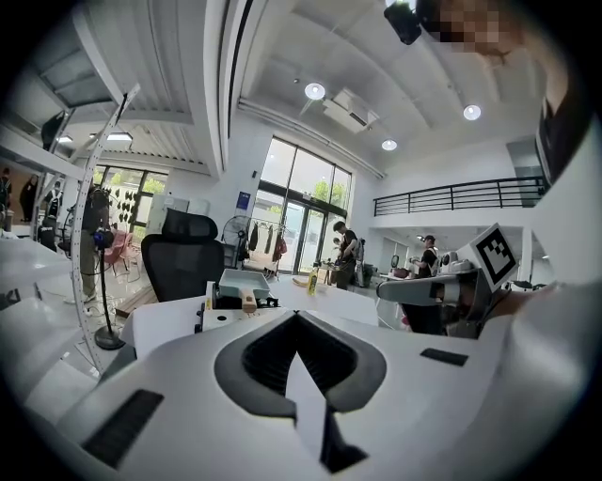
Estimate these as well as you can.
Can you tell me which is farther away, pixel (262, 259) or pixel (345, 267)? pixel (262, 259)
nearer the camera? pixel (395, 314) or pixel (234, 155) pixel (395, 314)
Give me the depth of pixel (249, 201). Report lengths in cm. 361
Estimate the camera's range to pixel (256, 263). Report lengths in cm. 381
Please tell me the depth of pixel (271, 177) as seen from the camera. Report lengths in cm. 408
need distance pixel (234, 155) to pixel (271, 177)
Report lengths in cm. 123
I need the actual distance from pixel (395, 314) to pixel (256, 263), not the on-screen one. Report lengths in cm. 355
